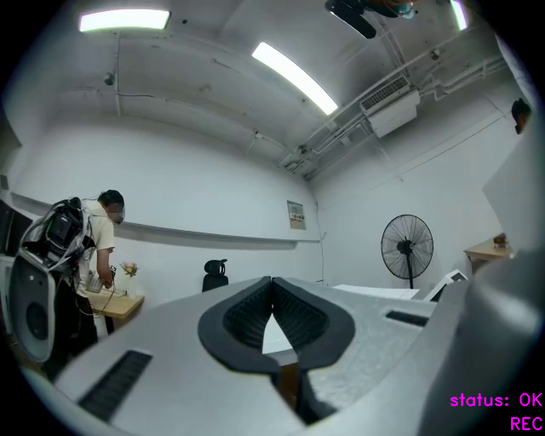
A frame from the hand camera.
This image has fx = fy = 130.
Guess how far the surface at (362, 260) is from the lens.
About 6.3 ft
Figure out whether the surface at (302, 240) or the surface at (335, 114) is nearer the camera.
The surface at (335, 114)
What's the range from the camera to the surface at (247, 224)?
About 5.8 ft
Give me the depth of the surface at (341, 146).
About 8.0 ft
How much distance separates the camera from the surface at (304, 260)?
About 7.5 ft
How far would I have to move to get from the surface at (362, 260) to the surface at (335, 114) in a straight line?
About 8.0 ft
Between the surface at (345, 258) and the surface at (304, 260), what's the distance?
About 2.6 ft
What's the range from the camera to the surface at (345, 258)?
About 7.1 ft
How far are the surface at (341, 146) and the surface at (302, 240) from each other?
About 7.3 ft
